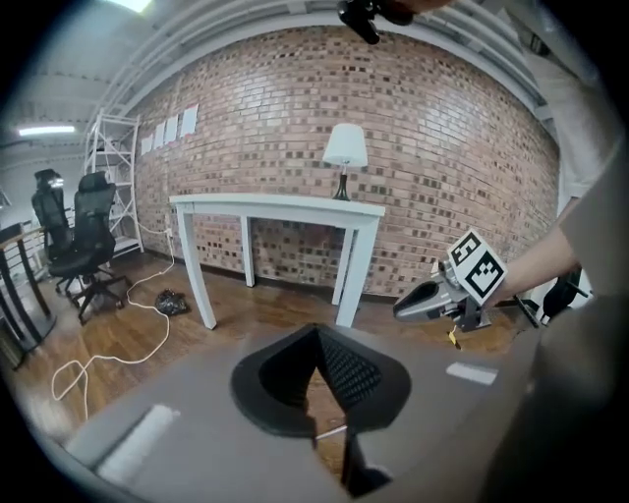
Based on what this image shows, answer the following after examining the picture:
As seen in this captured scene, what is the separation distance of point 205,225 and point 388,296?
168.5 cm

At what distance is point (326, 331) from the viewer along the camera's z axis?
9.4 cm

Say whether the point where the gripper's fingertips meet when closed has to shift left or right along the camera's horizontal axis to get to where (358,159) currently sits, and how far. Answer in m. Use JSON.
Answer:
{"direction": "right", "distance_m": 0.181}

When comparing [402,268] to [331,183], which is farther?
[402,268]

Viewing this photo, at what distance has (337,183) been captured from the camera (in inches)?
35.94

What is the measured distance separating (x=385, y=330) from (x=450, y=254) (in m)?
0.886

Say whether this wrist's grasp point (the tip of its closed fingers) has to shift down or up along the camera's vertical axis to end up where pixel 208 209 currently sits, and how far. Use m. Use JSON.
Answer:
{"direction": "up", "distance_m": 0.200}

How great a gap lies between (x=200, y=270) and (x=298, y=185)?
77.8 centimetres

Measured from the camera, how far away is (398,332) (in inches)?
33.29

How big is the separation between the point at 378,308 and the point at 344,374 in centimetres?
119.0

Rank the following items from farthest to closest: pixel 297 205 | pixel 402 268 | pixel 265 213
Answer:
pixel 402 268
pixel 265 213
pixel 297 205

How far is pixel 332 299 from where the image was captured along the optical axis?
42.70 inches

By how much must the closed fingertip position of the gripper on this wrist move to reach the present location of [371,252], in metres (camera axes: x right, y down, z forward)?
(0.159, -0.044, 0.315)

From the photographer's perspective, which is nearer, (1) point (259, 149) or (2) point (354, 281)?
(2) point (354, 281)

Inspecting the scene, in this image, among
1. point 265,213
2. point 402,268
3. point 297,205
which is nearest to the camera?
point 297,205

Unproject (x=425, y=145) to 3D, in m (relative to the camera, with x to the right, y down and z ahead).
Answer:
(0.741, -0.700, 0.738)

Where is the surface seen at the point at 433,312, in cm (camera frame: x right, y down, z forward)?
(19.0, 10.0, 18.9)

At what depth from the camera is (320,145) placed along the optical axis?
0.848 meters

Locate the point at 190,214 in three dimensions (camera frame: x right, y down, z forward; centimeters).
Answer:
(-54.6, -15.5, 53.4)

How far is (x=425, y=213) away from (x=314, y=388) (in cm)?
121.8

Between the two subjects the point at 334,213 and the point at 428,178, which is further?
the point at 428,178

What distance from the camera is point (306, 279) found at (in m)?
1.167

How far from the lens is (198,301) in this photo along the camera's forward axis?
2.148 feet

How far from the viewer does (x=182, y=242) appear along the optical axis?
0.545 meters

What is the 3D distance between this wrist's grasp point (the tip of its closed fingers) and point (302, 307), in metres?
1.012

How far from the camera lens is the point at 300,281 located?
118.0 cm

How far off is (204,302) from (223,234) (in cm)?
65.8
